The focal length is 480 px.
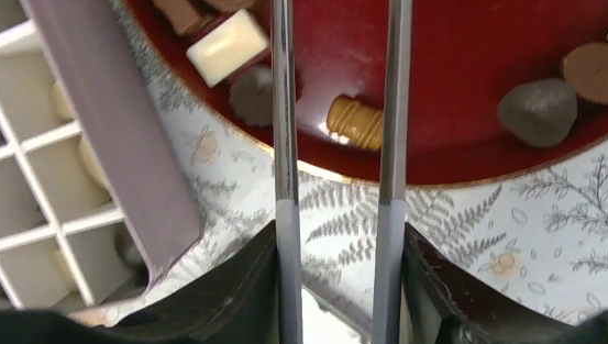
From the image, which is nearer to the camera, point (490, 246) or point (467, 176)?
point (467, 176)

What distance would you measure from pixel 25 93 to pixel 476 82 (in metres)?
0.22

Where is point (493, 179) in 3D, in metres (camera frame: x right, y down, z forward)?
(0.089, 0.004, 0.215)

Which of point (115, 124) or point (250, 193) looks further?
point (250, 193)

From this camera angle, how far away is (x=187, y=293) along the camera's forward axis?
9.0 cm

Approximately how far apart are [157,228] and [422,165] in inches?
5.40

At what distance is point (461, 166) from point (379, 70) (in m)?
0.06

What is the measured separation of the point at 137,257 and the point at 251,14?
0.14 meters

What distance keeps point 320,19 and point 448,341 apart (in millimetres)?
195

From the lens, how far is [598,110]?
0.21 metres

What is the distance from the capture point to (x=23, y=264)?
27.1 cm

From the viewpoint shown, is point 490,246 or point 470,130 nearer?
point 470,130

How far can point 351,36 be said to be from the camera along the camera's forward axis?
23.3 cm

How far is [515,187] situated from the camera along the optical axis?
24.1cm

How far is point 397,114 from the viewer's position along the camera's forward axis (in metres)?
0.12

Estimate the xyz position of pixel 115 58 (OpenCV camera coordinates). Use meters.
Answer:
(-0.096, -0.058, 0.252)

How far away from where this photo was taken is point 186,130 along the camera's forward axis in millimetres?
272

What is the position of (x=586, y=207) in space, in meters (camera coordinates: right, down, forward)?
(0.148, 0.018, 0.236)

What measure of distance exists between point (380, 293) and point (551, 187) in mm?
167

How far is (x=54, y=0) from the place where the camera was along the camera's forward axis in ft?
0.73

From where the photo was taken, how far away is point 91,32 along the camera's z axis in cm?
24.0
